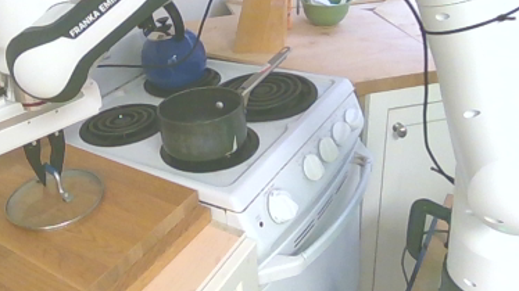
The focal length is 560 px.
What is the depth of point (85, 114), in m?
0.89
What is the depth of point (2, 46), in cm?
74.9
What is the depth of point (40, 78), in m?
0.65
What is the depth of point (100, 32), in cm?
63.1
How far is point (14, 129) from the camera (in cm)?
81.4
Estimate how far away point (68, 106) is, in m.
0.86
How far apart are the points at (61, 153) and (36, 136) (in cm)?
6.4
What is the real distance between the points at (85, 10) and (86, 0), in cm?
1.1
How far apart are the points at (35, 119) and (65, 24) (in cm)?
25.2
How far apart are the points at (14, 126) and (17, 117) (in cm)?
1.5
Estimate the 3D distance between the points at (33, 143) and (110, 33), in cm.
30.9
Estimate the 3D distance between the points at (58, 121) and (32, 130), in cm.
4.3
